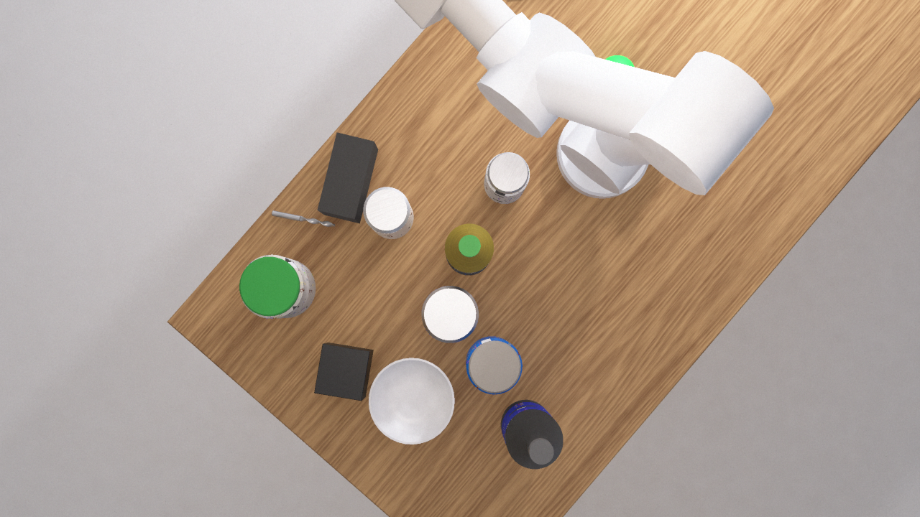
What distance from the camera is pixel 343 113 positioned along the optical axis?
7.276ft

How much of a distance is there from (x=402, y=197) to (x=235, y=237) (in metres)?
0.843

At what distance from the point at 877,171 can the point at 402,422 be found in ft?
4.101

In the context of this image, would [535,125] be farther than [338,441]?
No

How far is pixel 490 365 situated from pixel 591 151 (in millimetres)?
323

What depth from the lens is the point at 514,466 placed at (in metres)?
1.563

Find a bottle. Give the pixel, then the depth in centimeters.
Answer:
(468,249), 140.7 centimeters

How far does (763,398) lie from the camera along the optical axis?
2.188m

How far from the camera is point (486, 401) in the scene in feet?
5.143

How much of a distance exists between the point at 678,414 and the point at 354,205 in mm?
1002

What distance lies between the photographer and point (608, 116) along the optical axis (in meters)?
1.176

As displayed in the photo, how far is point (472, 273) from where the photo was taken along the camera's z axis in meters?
1.486

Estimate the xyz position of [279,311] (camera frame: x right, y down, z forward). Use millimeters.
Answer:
(-248, 73, 1425)

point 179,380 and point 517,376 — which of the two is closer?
point 517,376

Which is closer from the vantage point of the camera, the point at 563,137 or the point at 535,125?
the point at 535,125

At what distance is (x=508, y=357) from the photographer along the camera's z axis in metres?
1.434

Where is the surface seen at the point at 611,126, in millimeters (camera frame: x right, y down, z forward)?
(172, -150, 1182)

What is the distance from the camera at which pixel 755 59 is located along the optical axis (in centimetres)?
159.4
